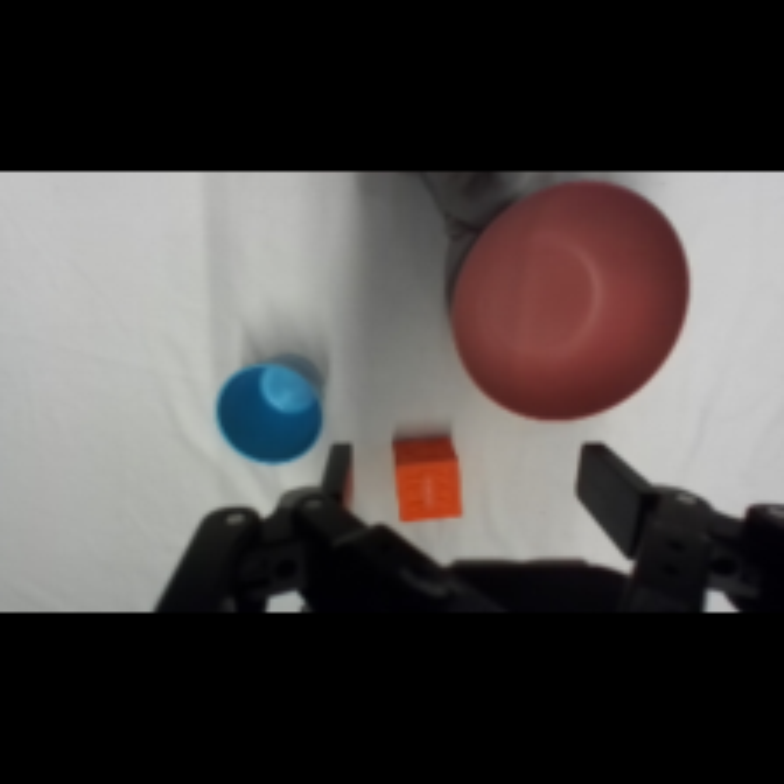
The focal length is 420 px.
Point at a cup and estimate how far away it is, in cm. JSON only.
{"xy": [267, 414], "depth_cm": 38.3}
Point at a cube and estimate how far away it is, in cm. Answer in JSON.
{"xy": [425, 477], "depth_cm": 36.2}
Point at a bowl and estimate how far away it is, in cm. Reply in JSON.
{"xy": [568, 299], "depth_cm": 36.7}
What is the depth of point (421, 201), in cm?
34.4
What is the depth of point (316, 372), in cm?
38.5
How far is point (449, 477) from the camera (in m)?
0.364
